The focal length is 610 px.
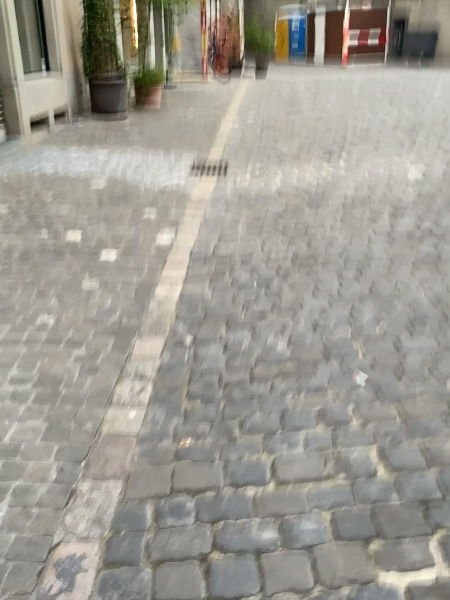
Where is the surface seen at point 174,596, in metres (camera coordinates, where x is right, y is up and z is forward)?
(-0.14, -0.80, 1.61)

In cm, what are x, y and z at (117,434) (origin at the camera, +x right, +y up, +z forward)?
(-40, -50, 224)

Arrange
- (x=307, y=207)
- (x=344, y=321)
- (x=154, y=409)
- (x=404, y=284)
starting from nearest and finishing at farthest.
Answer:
(x=154, y=409)
(x=344, y=321)
(x=404, y=284)
(x=307, y=207)

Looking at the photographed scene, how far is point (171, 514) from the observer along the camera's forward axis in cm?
187

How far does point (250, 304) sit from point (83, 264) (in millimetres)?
1139

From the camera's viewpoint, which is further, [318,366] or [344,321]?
[344,321]

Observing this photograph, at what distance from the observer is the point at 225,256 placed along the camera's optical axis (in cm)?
373

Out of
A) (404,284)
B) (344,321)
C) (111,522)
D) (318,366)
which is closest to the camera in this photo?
(111,522)

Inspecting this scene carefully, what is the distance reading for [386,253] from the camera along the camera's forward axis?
11.9 feet

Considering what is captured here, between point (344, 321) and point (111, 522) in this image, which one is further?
point (344, 321)

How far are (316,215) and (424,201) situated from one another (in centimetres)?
82

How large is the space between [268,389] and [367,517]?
2.44 ft

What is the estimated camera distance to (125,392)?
8.15 ft

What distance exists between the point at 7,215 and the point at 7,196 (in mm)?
503

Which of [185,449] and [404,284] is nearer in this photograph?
[185,449]

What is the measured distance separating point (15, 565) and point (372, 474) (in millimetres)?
1128

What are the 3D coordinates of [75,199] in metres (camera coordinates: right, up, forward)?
(-1.18, 0.79, 4.79)

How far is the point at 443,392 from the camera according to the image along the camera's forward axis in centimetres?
232

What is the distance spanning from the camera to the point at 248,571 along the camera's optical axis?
166 cm

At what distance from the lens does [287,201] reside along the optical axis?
4.65 metres

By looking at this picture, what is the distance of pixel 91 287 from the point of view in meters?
3.36

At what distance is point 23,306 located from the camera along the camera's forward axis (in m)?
3.13

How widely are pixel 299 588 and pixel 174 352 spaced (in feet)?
4.39
